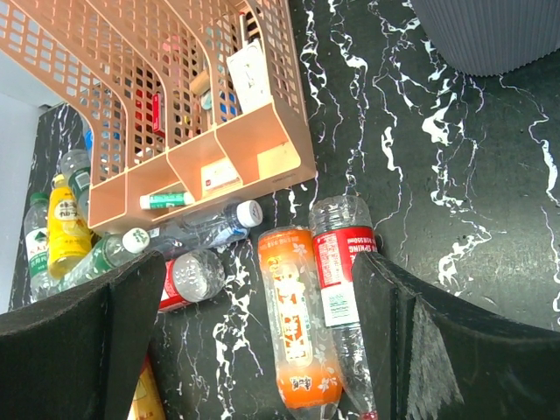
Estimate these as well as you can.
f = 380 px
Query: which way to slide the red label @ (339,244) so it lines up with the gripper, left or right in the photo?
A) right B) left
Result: B
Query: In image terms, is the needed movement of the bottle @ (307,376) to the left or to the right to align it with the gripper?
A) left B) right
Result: A
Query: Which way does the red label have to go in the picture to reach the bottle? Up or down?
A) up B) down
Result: B
